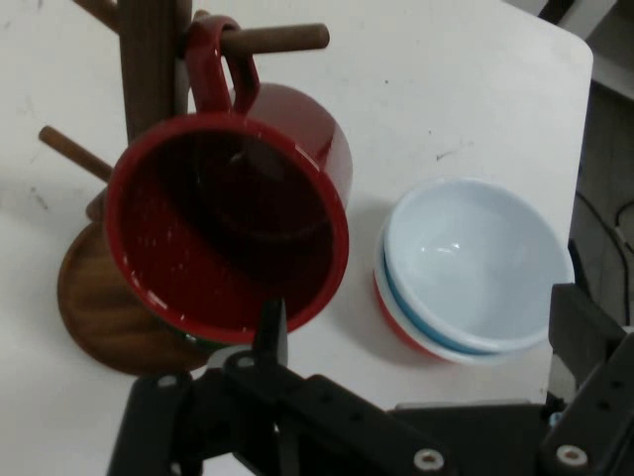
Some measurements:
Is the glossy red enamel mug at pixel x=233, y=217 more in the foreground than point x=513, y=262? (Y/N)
Y

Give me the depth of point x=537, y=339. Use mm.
It's about 404 millimetres away.

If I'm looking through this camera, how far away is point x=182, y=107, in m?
Looks like 0.26 metres.

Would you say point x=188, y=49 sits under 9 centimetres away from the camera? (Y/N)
N

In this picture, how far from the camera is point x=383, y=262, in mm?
It's 436 millimetres away.

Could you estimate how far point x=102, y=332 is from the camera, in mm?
About 424 millimetres from the camera.

